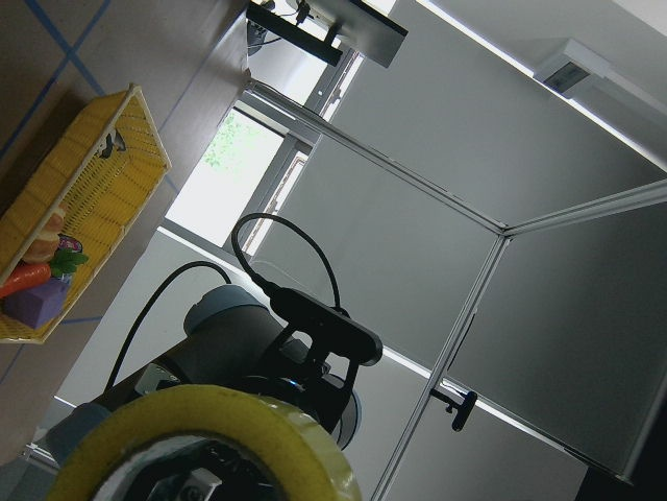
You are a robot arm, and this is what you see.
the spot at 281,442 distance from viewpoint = 6.2 in
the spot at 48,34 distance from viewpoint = 19.9 in
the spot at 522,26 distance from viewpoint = 87.2 in
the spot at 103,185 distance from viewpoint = 31.1 in
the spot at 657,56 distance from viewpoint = 78.6 in
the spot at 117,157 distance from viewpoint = 30.6 in
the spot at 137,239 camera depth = 43.5 in
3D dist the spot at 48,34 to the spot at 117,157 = 11.2 in
